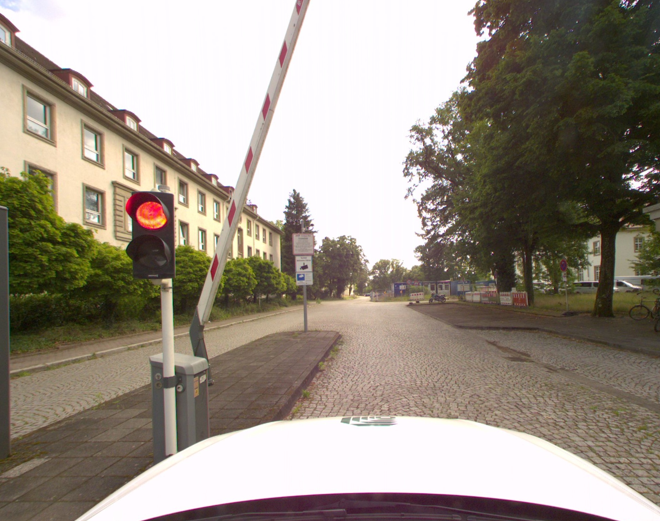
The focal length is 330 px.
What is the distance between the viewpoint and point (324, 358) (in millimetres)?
7540

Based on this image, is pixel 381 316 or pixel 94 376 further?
pixel 381 316

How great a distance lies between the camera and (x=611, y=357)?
22.3 ft

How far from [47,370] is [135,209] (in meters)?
9.57

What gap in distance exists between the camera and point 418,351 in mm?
8609

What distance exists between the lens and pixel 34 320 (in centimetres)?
1533

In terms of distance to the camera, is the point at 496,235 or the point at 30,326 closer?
the point at 30,326

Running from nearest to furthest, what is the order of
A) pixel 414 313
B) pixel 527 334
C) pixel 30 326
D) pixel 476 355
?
pixel 476 355, pixel 527 334, pixel 30 326, pixel 414 313

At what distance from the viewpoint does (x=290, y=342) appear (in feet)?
31.1

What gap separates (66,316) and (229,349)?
11241 mm

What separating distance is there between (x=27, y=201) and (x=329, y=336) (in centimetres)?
919

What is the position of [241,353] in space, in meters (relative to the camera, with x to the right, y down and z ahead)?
(-2.07, 2.22, 8.15)

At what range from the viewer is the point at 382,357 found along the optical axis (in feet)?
25.7

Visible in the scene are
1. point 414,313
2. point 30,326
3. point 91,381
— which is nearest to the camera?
point 91,381

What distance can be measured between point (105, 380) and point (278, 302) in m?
35.9

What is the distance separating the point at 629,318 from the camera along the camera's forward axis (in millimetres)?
12302

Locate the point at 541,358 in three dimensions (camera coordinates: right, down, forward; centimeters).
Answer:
(517, 234, 749)

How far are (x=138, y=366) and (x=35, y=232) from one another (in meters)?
5.24

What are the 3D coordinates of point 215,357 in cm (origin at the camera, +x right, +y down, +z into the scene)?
(-290, 251, 886)

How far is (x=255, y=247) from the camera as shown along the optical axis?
149 ft

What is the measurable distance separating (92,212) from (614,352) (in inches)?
973

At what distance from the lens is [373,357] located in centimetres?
783

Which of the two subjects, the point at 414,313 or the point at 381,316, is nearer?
the point at 381,316
